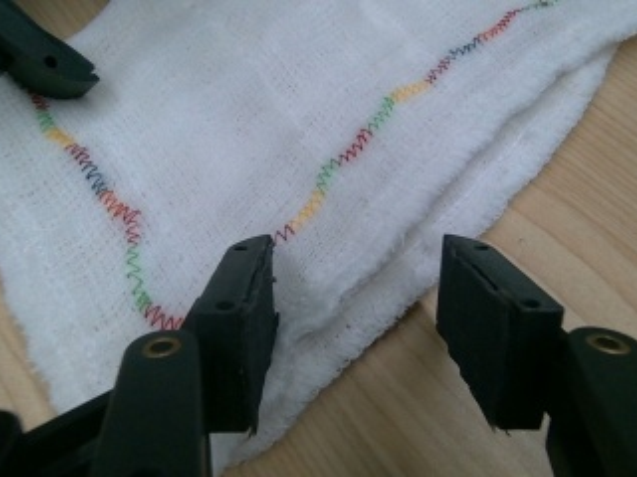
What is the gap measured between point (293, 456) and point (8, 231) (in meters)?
0.097

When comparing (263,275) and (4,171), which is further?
(4,171)

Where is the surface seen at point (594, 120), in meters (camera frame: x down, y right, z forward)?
(-0.039, 0.092, 0.143)

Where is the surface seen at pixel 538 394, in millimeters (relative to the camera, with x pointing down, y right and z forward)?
(25, 35, 69)

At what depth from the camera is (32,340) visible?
10.8 cm

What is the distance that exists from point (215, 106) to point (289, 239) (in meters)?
0.056

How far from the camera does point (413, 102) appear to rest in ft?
0.445

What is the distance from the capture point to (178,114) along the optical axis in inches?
5.35

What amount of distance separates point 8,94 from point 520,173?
0.164 m

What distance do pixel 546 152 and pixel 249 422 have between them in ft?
0.396

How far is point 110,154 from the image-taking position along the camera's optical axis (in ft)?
0.424

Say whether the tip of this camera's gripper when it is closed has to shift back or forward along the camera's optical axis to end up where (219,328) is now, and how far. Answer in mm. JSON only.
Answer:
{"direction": "back", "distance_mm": 46}

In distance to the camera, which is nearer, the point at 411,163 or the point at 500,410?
the point at 500,410

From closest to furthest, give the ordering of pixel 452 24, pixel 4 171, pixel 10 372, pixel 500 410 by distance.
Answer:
pixel 500 410 → pixel 10 372 → pixel 4 171 → pixel 452 24

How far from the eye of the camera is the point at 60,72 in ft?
0.409

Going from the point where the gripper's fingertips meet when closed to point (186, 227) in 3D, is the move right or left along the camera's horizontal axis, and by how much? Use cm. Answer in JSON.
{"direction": "left", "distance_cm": 4.1}

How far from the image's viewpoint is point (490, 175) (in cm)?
13.0

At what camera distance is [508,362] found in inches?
2.64

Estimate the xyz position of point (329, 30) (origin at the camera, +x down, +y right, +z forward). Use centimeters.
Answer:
(-6.9, 0.4, 14.4)

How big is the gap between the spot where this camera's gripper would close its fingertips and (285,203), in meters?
0.026

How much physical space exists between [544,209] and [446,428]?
0.070 meters

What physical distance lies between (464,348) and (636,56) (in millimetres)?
144

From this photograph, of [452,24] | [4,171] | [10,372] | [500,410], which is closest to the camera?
[500,410]

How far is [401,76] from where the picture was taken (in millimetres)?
139

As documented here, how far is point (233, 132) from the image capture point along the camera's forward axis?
133 mm

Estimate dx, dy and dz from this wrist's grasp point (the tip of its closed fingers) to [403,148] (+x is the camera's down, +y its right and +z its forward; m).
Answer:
(-0.034, 0.016, 0.017)

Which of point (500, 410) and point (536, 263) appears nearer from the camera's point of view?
point (500, 410)
